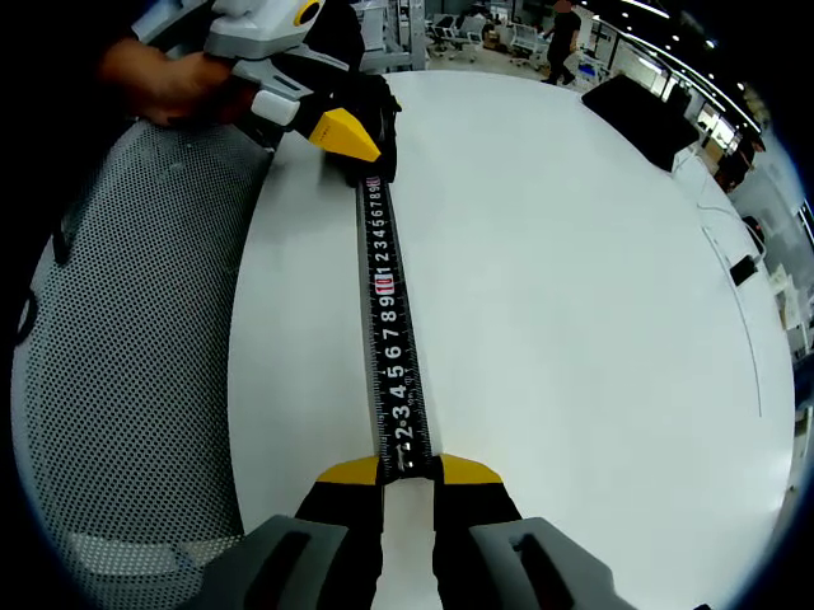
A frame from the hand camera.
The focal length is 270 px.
the tape measure - width (mm) = 23
range to the tape measure (mm) = 122
